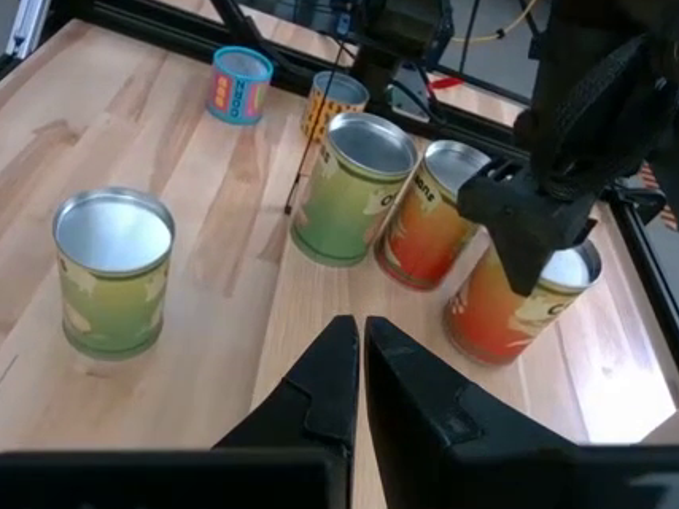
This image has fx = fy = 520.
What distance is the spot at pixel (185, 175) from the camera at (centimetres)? 48.2 cm
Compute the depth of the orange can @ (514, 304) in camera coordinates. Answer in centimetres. 35.6 cm
